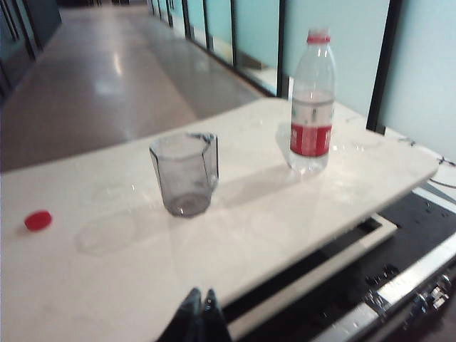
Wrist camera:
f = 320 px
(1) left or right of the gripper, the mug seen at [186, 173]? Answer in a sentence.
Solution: To center on the mug seen at [186, 173], the arm must translate left.
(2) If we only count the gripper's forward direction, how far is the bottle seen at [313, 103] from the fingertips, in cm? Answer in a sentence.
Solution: The bottle seen at [313, 103] lies ahead of the gripper tips, along the gripper axis, by 40.4 cm.
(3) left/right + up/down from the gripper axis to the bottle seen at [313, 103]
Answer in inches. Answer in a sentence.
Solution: The sideways and vertical offset from the gripper's axis to the bottle seen at [313, 103] is 4.8 in to the right and 2.5 in down.
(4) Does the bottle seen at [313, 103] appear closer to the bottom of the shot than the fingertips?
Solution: No.
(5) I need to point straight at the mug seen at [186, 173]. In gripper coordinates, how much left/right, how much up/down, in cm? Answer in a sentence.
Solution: To line the gripper up with the mug seen at [186, 173] in its own frame, it should move 5.5 cm to the left and 12.3 cm down.
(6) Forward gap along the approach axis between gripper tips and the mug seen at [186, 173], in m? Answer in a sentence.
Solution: Moving straight along its axis, the tool tip reaches the level of the mug seen at [186, 173] after 0.297 m.
